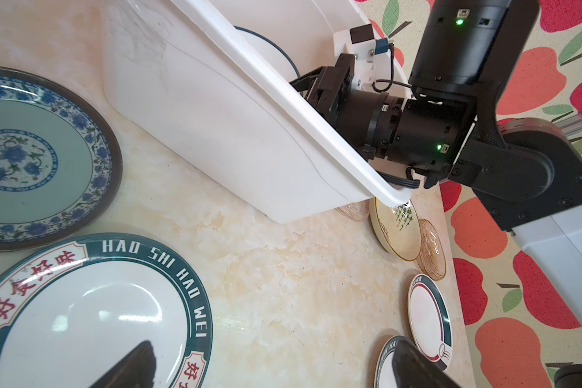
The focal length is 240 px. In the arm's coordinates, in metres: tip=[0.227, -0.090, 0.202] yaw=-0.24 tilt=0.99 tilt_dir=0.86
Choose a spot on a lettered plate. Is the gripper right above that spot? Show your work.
Lettered plate: at (106, 291)
Spot straight below the gripper: (159, 331)
Gap right in the image ≈ -0.051 m
Gap up in the image ≈ 0.033 m
Image right, in the arm's axes = (cos(yaw), sin(yaw)) = (cos(-0.24), sin(-0.24)) = (0.971, -0.238)
Image up, in the arm's axes = (-sin(yaw), cos(yaw)) = (0.238, 0.971)
Move = gap right × image right + gap up × image up = -0.051 × (0.971, -0.238) + 0.033 × (0.238, 0.971) = (-0.042, 0.044) m
New position = tip + move = (0.227, -0.090) + (-0.042, 0.044) = (0.185, -0.046) m
Length of the move = √((-0.042)² + 0.044²) = 0.061 m
Lined up (within 0.02 m)? 0.061 ≥ 0.02, so no
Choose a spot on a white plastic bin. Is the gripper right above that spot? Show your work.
White plastic bin: at (190, 83)
Spot straight below the gripper: (159, 331)
Gap right in the image ≈ -0.029 m (measured in the arm's xy plane; from this camera angle, the point appears right of the landing spot)
Gap up in the image ≈ 0.179 m
Image right, in the arm's axes = (cos(yaw), sin(yaw)) = (cos(-0.24), sin(-0.24)) = (0.971, -0.238)
Image up, in the arm's axes = (-sin(yaw), cos(yaw)) = (0.238, 0.971)
Move = gap right × image right + gap up × image up = -0.029 × (0.971, -0.238) + 0.179 × (0.238, 0.971) = (0.014, 0.181) m
New position = tip + move = (0.227, -0.090) + (0.014, 0.181) = (0.241, 0.091) m
Length of the move = √(0.014² + 0.181²) = 0.182 m
Lined up (within 0.02 m)? 0.182 ≥ 0.02, so no
